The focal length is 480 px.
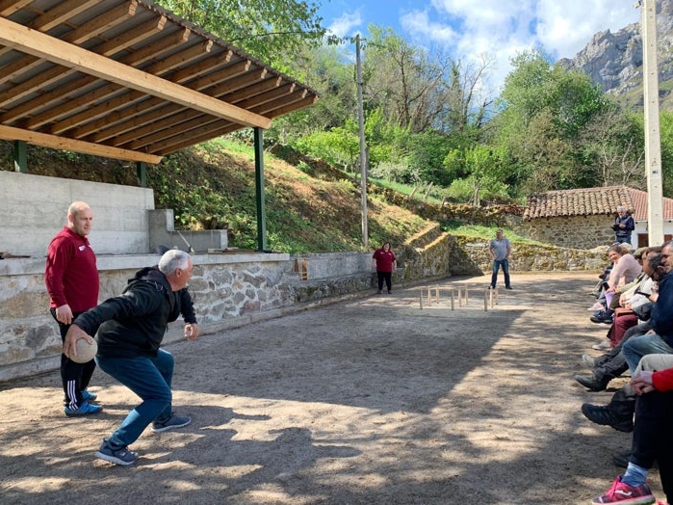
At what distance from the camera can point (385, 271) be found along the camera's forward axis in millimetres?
14656

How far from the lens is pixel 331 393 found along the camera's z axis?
4.74 meters

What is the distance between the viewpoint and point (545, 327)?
8.23 meters

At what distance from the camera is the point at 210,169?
15.1m

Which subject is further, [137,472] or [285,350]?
[285,350]

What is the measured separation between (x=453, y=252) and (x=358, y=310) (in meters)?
13.7

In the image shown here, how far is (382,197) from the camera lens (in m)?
24.9

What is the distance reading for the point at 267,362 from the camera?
6090 millimetres

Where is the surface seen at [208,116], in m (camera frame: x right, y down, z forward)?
(-2.58, -2.74, 9.69)

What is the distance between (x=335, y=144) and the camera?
78.4 feet

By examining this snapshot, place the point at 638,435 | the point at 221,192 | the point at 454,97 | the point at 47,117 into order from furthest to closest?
the point at 454,97, the point at 221,192, the point at 47,117, the point at 638,435

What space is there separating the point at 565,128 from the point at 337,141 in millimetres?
22695

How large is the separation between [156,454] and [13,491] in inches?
32.9

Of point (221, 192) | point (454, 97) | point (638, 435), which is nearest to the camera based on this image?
point (638, 435)

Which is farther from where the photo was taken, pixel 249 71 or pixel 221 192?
pixel 221 192

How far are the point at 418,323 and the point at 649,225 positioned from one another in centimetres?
413

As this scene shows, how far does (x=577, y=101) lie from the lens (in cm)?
4052

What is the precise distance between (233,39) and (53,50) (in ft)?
34.2

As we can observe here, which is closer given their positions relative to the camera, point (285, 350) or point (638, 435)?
point (638, 435)

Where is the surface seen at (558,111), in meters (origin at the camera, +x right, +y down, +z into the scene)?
(18.49, -11.73, 40.65)

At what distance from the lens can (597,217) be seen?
24.1 meters

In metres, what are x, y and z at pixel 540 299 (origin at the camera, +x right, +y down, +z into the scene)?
(5.13, 1.18, 12.29)

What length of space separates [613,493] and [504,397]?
191 cm
